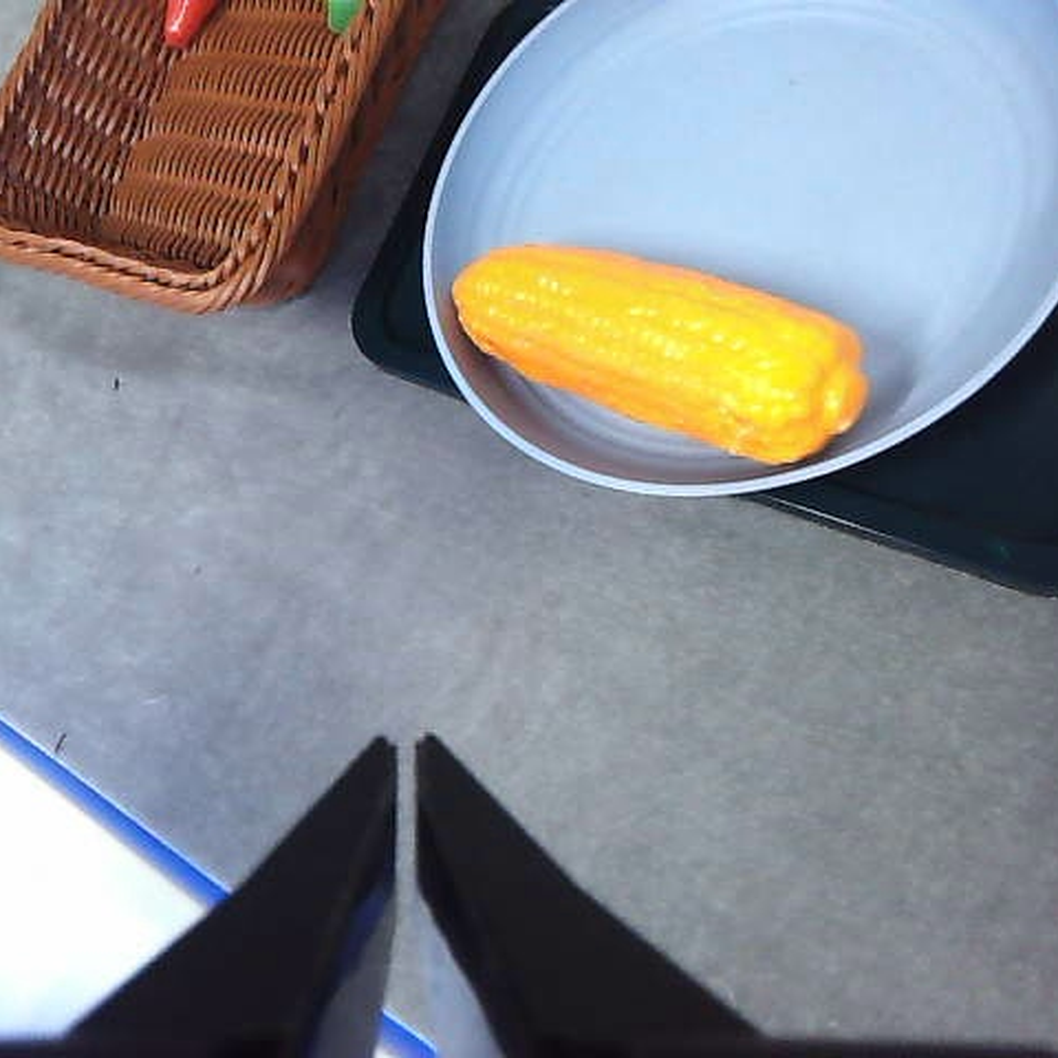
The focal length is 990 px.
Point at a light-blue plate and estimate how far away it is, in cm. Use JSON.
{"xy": [737, 133], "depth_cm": 33.5}
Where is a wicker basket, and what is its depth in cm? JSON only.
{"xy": [199, 155], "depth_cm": 46.1}
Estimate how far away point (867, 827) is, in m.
0.267
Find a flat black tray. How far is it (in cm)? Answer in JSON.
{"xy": [981, 519], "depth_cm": 27.0}
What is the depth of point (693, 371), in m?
0.275
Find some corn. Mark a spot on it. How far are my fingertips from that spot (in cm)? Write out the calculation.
Where the fingertips would meet: at (409, 764), depth ≈ 12.3 cm
Corn: at (657, 351), depth ≈ 28.2 cm
Ahead = object depth - fingertip depth = 28.2 - 12.3 = 15.9 cm
Right of the fingertips ≈ 7.2 cm
Down from the fingertips ≈ -7.9 cm
Straight-line distance = √(ahead² + right² + down²) = √(15.9² + 7.2² + (-7.9)²) = 19.2 cm
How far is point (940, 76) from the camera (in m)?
0.307
